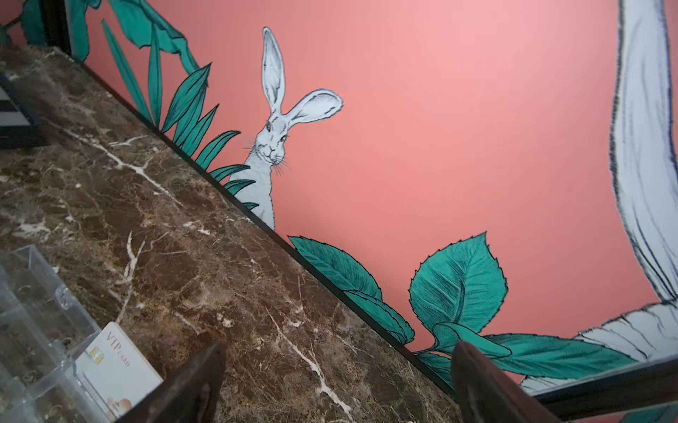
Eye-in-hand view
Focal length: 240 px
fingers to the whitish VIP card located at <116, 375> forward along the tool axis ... 2.4 in
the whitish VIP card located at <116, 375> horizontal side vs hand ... Left
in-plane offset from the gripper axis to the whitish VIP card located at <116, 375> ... 7.1 in left and 4.2 in down
